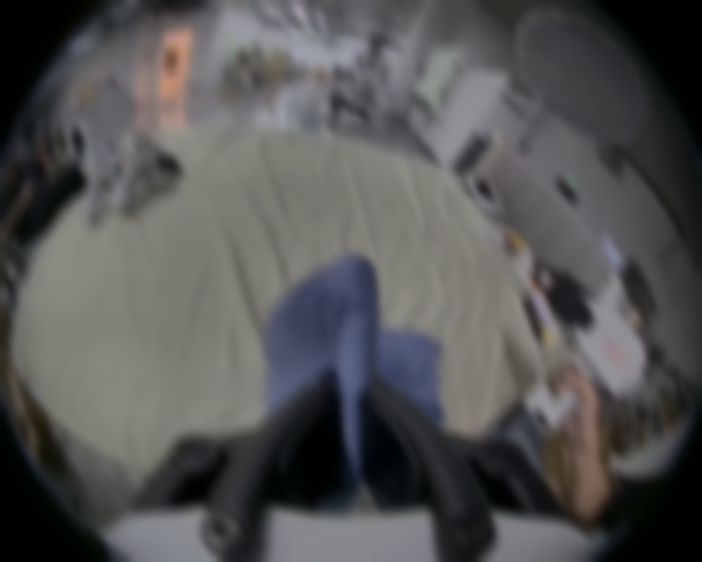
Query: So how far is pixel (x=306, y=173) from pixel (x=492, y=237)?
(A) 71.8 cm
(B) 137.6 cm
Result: A
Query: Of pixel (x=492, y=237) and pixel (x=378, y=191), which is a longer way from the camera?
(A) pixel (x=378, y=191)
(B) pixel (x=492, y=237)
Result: B
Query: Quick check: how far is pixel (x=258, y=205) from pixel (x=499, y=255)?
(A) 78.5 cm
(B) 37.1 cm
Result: A
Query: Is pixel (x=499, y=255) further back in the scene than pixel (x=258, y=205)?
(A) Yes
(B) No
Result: A
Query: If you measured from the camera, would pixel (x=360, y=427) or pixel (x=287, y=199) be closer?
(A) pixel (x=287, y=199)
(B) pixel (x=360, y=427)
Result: B
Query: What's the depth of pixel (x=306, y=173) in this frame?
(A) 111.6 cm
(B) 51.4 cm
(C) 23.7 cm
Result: B
